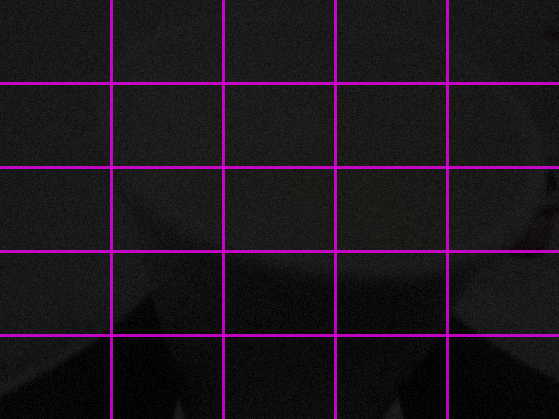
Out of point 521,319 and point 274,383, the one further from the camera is point 521,319.
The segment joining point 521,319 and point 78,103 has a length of 387 mm.
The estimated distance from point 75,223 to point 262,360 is 288 mm.
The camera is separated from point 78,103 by 283 mm.
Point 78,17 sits 263 mm from the camera.
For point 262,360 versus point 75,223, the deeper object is point 75,223.
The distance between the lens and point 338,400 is 77 mm.
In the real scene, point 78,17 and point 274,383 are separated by 265 mm, point to point.
